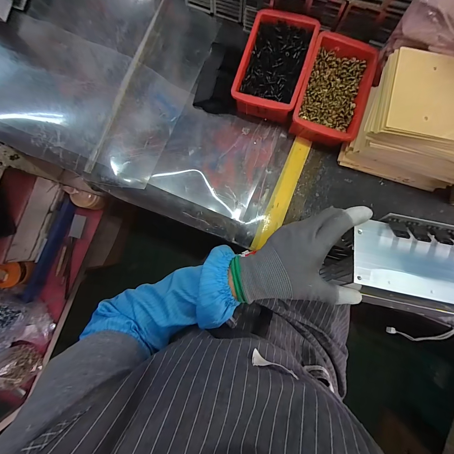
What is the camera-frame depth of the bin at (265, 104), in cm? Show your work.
Edges: (290, 12), (256, 116)
Physical span across the view ~ 17.6 cm
Span in pixels = sqrt((290 - 256)**2 + (116 - 12)**2) = 109 px
Focal length ~ 240 px
Distance = focal length * physical span / span in pixels = 240 * 17.6 / 109 = 38.8 cm
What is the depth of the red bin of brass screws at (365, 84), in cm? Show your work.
Edges: (351, 38), (319, 142)
Physical span across the view ~ 17.3 cm
Span in pixels = sqrt((351 - 319)**2 + (142 - 38)**2) = 109 px
Distance = focal length * physical span / span in pixels = 240 * 17.3 / 109 = 38.1 cm
